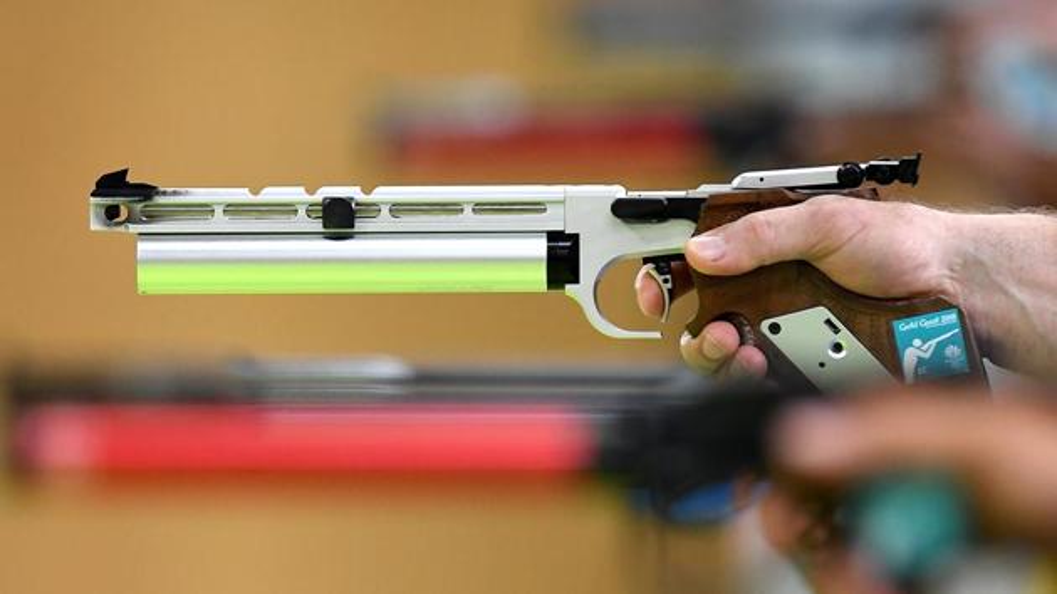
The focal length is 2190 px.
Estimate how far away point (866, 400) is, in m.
0.605
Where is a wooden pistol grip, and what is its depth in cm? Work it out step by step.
Location: (804, 294)
Edge pixels: (697, 234), (982, 368)
Size in pixels = √((982 - 697)² + (368 - 234)²) = 315 px
Real size ≈ 14.1 cm
Depth = focal length × real size / size in pixels = 2190 × 14.1 / 315 = 98.0 cm
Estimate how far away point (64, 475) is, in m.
0.637
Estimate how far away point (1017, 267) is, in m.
1.058
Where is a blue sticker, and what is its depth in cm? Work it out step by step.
Location: (932, 346)
Edge pixels: (896, 344), (963, 346)
Size in pixels = √((963 - 896)² + (346 - 344)²) = 67 px
Real size ≈ 3.0 cm
Depth = focal length × real size / size in pixels = 2190 × 3.0 / 67 = 98.1 cm
